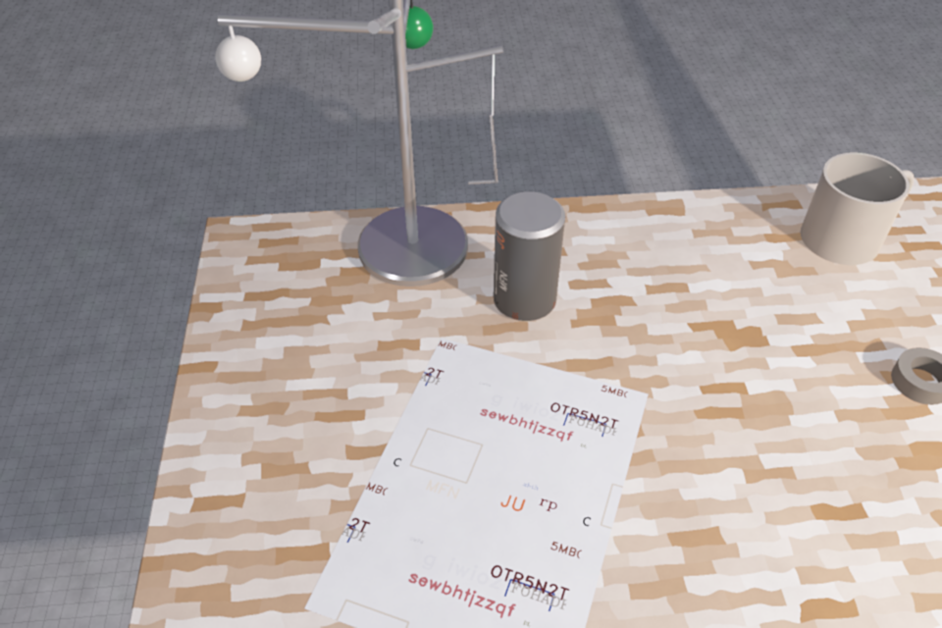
Checking the ball at (237, 58) against the mug at (848, 218), the one with less depth is the ball.
The z-distance from the camera to the can at (527, 255) is 0.790 m.
A straight line from the mug at (848, 218) to the ball at (237, 58) would be 0.625 m long.
For the surface at (641, 330) versus the surface at (606, 83), the deeper object is the surface at (606, 83).
Taking depth into account, the surface at (411, 518) and the can at (527, 255) are 0.261 m apart.
The distance between the camera and the surface at (411, 518) comes out to 0.712 m.
The surface at (446, 13) and the surface at (606, 83) sit about 0.654 m from each other.
The surface at (635, 428) appears at a camera distance of 0.774 m.
